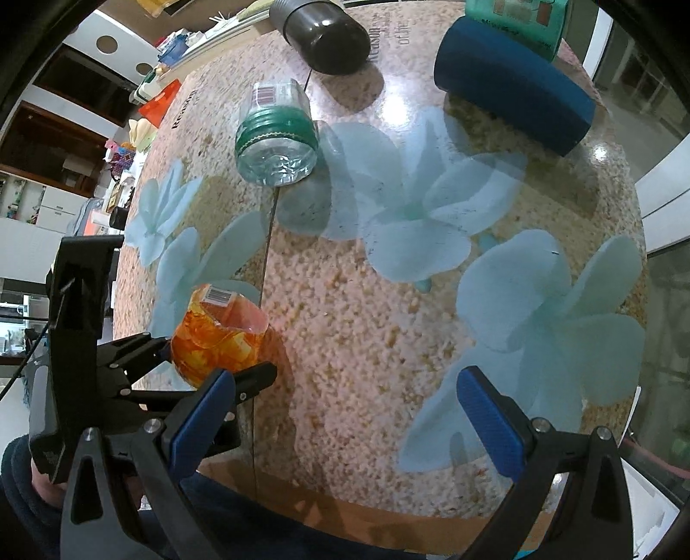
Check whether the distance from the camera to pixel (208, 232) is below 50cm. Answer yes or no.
Yes

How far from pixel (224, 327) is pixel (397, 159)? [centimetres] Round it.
17cm

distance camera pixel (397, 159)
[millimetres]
183mm

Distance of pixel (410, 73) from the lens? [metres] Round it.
0.18m

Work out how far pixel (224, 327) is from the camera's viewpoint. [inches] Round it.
6in

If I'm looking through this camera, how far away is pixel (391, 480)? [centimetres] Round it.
16cm

